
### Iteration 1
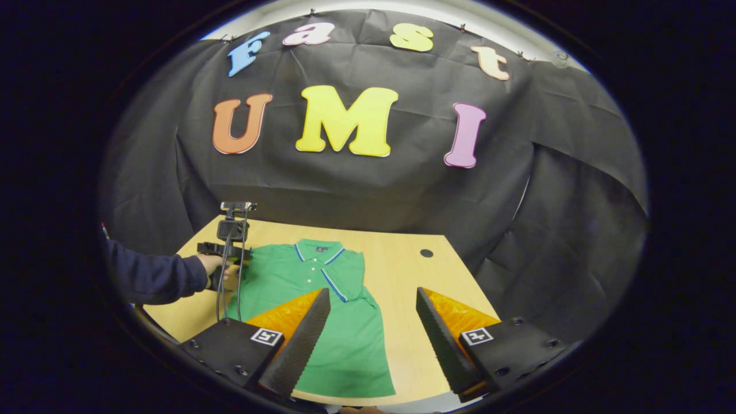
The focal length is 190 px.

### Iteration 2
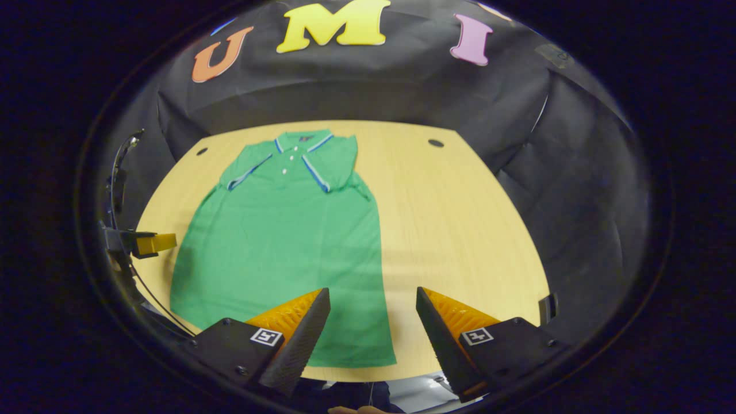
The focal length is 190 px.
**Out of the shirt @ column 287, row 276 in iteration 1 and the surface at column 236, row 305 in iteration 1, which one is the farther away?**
the shirt @ column 287, row 276 in iteration 1

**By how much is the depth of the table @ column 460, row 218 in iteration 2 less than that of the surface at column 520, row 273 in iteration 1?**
336 mm

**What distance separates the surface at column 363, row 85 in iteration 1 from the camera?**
547 mm

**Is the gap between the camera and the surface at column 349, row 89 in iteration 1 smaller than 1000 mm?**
yep

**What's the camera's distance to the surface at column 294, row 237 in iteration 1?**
701 mm

